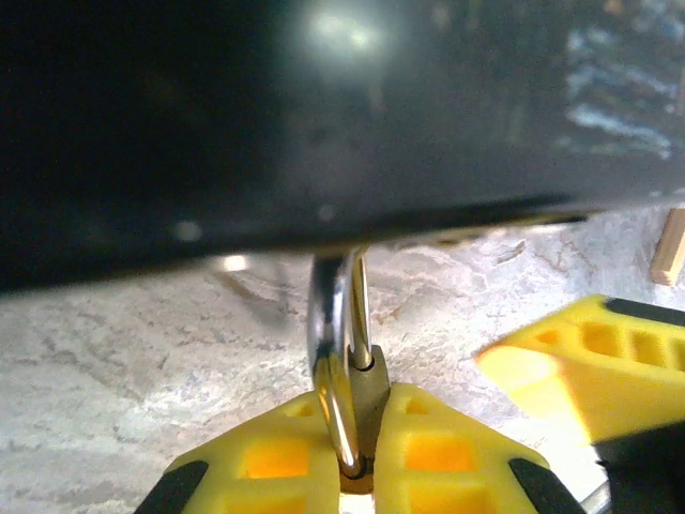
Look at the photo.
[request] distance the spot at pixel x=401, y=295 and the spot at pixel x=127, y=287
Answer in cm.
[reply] 9.3 centimetres
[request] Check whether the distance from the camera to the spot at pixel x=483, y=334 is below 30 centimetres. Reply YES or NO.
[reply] YES
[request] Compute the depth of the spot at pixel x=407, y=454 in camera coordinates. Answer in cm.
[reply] 7.0 centimetres
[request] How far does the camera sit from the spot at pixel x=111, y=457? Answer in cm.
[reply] 9.6 centimetres
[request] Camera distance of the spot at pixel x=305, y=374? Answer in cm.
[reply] 13.0 centimetres
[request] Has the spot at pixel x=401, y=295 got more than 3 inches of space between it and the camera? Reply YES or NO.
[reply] YES
